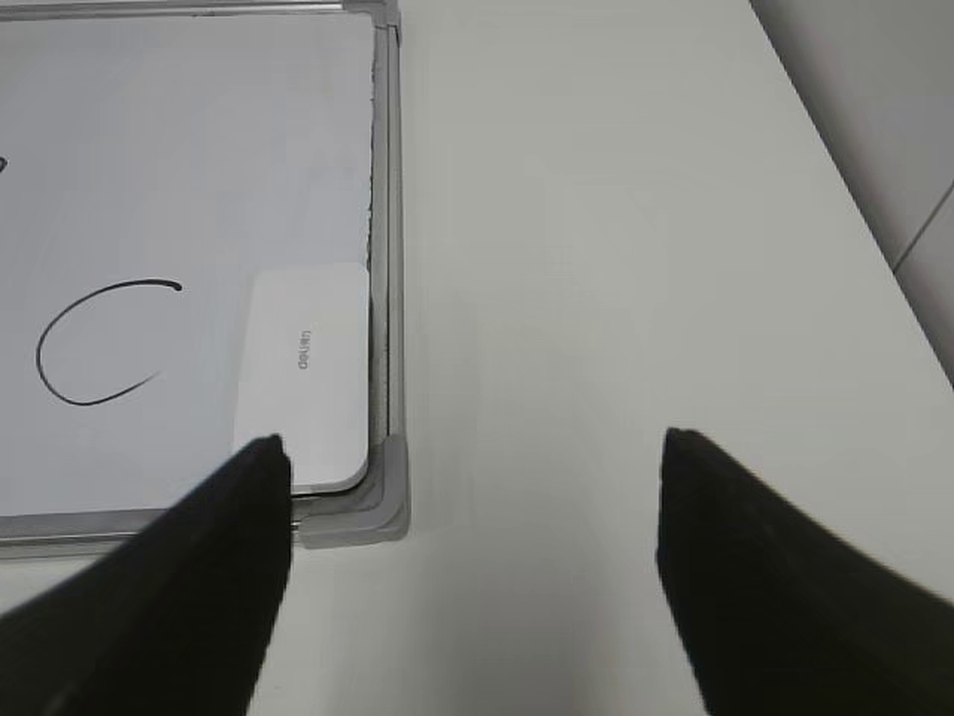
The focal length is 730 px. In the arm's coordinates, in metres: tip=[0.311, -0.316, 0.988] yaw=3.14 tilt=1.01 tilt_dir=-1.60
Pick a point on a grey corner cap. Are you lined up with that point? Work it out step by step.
Grey corner cap: at (368, 513)
Going straight down, the gripper lands at: (446, 685)
Offset right in the picture ≈ -0.035 m
Offset up in the picture ≈ 0.070 m
Picture right, in the arm's axes = (cos(yaw), sin(yaw)) = (cos(3.14), sin(3.14)) = (-1.000, 0.002)
Picture up, in the arm's axes = (-sin(yaw), cos(yaw)) = (-0.002, -1.000)
Move = offset right × picture right + offset up × picture up = -0.035 × (-1.000, 0.002) + 0.070 × (-0.002, -1.000) = (0.035, -0.070) m
Goal = tip + move = (0.311, -0.316) + (0.035, -0.070) = (0.346, -0.386) m
Length of the move = √(0.035² + (-0.070)²) = 0.078 m
Lined up (within 0.02 m)? 0.078 ≥ 0.02, so no
